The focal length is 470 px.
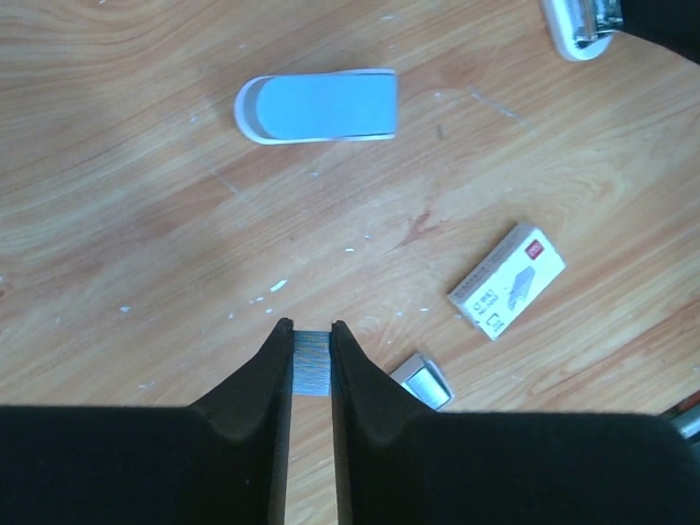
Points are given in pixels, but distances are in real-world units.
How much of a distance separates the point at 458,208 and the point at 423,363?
0.081 m

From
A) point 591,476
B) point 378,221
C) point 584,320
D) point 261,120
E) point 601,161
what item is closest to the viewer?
point 591,476

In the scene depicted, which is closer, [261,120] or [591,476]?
[591,476]

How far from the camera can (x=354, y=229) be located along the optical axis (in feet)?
0.751

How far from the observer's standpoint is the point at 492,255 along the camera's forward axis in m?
0.251

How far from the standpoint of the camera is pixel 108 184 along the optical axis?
19.0 cm

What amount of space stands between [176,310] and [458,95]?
0.165m

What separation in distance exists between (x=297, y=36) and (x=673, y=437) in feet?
0.655

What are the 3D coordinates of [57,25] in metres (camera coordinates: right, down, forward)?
(-0.110, -0.089, 0.170)

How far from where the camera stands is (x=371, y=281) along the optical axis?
0.239 meters

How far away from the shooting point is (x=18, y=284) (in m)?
0.189

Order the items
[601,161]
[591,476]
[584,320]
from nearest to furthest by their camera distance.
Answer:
1. [591,476]
2. [601,161]
3. [584,320]

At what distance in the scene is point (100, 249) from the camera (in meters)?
0.196

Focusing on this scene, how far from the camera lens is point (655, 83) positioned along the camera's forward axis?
0.846 ft

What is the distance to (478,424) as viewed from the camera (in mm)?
34

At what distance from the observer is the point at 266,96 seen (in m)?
0.160

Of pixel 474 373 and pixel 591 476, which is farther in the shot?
pixel 474 373

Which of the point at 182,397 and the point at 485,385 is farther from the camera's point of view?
the point at 485,385

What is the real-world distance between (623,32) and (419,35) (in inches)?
4.34

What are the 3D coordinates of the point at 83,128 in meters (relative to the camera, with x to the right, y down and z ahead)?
(-0.107, -0.054, 0.182)

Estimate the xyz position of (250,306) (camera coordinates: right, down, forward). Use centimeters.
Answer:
(-4.8, 2.1, 22.4)

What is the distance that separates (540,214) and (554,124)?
46 mm

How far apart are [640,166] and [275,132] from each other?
212 millimetres
